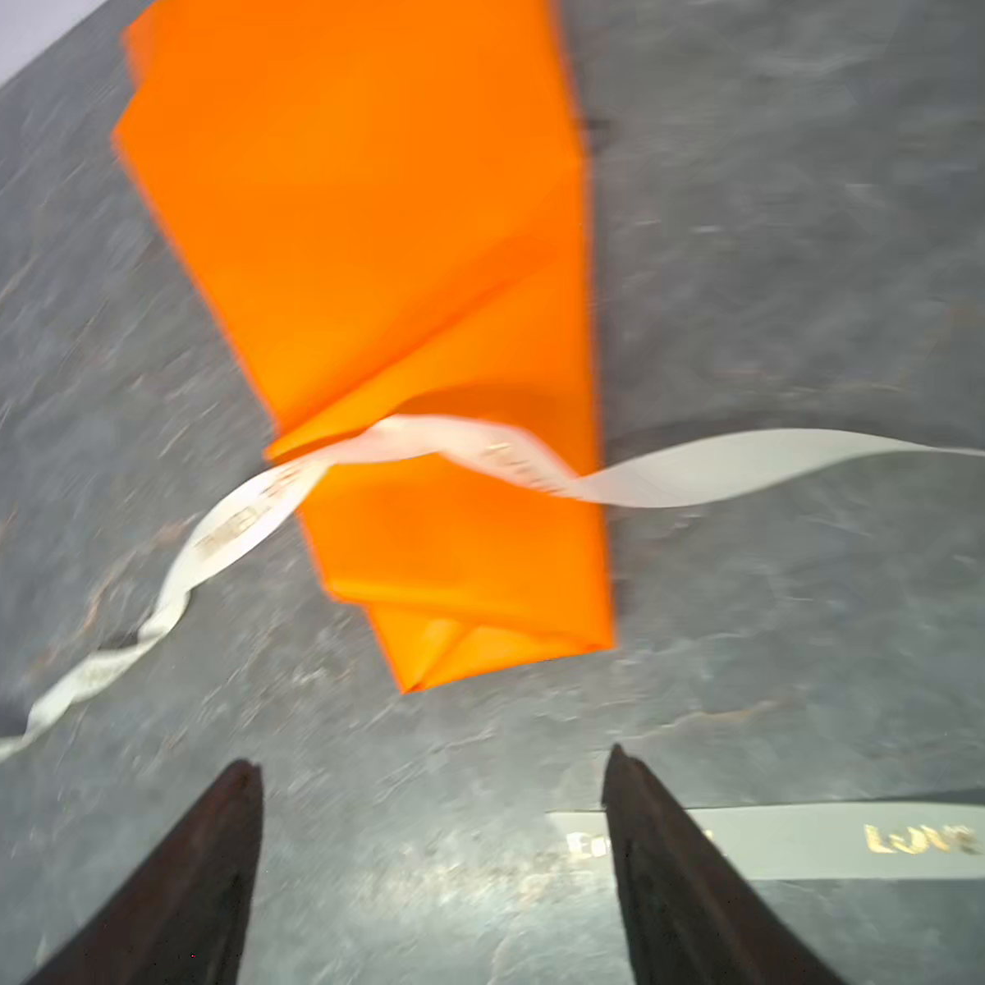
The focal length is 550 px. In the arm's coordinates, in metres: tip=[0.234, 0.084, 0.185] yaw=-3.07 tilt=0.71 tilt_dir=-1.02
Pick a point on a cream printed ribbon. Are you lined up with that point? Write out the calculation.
Cream printed ribbon: pixel (805, 836)
Where the gripper would land if lowered straight down: (563, 649)
Error right in the picture ≈ 0.091 m
Error up in the picture ≈ -0.064 m
Picture right, in the arm's axes = (cos(yaw), sin(yaw)) = (cos(-3.07), sin(-3.07)) = (-0.997, -0.072)
Picture up, in the arm's axes = (-sin(yaw), cos(yaw)) = (0.072, -0.997)
Move = error right × picture right + error up × picture up = 0.091 × (-0.997, -0.072) + (-0.064) × (0.072, -0.997) = (-0.095, 0.057) m
Goal = tip + move = (0.234, 0.084) + (-0.095, 0.057) = (0.139, 0.141) m
Distance to move = √((-0.095)² + 0.057²) = 0.111 m
Lined up (within 0.02 m)? 0.111 ≥ 0.02, so no
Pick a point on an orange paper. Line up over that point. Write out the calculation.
Orange paper: pixel (351, 148)
Where the gripper would land if lowered straight down: (563, 649)
Error right in the picture ≈ -0.097 m
Error up in the picture ≈ 0.239 m
Picture right, in the arm's axes = (cos(yaw), sin(yaw)) = (cos(-3.07), sin(-3.07)) = (-0.997, -0.072)
Picture up, in the arm's axes = (-sin(yaw), cos(yaw)) = (0.072, -0.997)
Move = error right × picture right + error up × picture up = -0.097 × (-0.997, -0.072) + 0.239 × (0.072, -0.997) = (0.114, -0.231) m
Goal = tip + move = (0.234, 0.084) + (0.114, -0.231) = (0.348, -0.147) m
Distance to move = √(0.114² + (-0.231)²) = 0.258 m
Lined up to begin with (within 0.02 m)? 0.258 ≥ 0.02, so no
